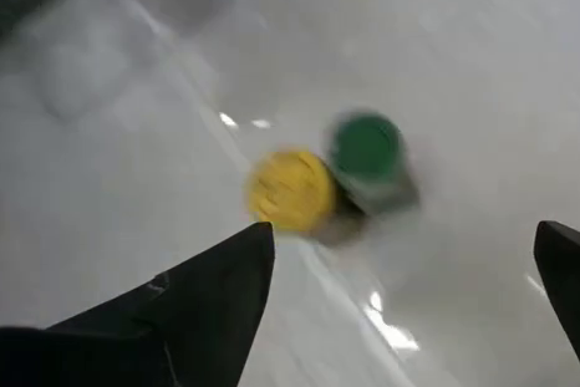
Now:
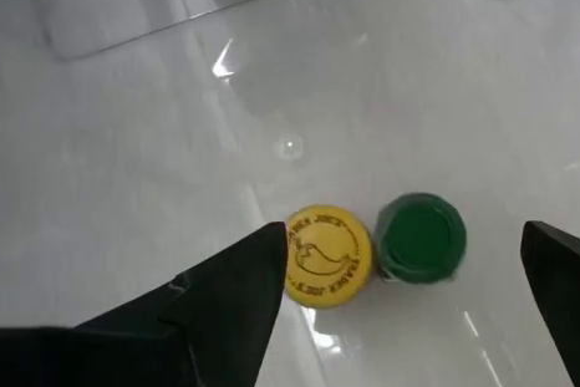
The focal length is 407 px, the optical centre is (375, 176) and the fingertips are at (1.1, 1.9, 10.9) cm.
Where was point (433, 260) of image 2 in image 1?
[375, 164]
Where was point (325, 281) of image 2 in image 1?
[295, 208]
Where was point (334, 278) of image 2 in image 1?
[301, 204]
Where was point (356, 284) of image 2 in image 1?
[318, 207]
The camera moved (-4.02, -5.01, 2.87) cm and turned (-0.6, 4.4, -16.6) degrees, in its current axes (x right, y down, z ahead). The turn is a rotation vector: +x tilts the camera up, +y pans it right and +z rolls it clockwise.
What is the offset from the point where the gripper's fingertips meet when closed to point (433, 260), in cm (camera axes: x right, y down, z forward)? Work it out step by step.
In image 1: (375, 164)
Lens distortion: small
Corrected for the turn = (375, 164) rotated by (0.6, -4.4, 16.6) degrees = (348, 156)
Disparity in y = 156 − 260 = -104 px
Pixels from centre = 156 − 176 = -20 px
Depth = (focal length × move down − pixels from centre × move ahead) / disparity = (407 × (-5.01) − (-20) × 2.87) / (-104) = (-2039.07 − (-57.4)) / (-104) = -1981.67 / (-104) = 19.1 cm
Right of the camera = (x − centre x) × depth / focal length = (433 − 375) × 19.1 / 407 = 2.7 cm
Down from the camera = (y − centre y) × depth / focal length = (260 − 176) × 19.1 / 407 = 3.9 cm
From the fingertips = (right, down, depth) − fingertips = (2.7, 3.9, 19.1) − (1.1, 1.9, 10.9) = (1.6, 2.0, 8.2) cm
Between the fingers? no
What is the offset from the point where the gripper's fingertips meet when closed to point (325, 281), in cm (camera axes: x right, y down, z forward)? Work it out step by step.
In image 1: (295, 208)
Lens distortion: small
Corrected for the turn = (295, 208) rotated by (0.6, -4.4, 16.6) degrees = (257, 175)
Disparity in y = 175 − 281 = -106 px
Pixels from centre = 175 − 176 = -1 px
Depth = (focal length × move down − pixels from centre × move ahead) / disparity = (407 × (-5.01) − (-1) × 2.87) / (-106) = (-2039.07 − (-2.87)) / (-106) = -2036.2 / (-106) = 19.2 cm
Right of the camera = (x − centre x) × depth / focal length = (325 − 375) × 19.2 / 407 = -2.4 cm
Down from the camera = (y − centre y) × depth / focal length = (281 − 176) × 19.2 / 407 = 5.0 cm
From the fingertips = (right, down, depth) − fingertips = (-2.4, 5.0, 19.2) − (1.1, 1.9, 10.9) = (-3.5, 3.1, 8.3) cm
Between the fingers? no
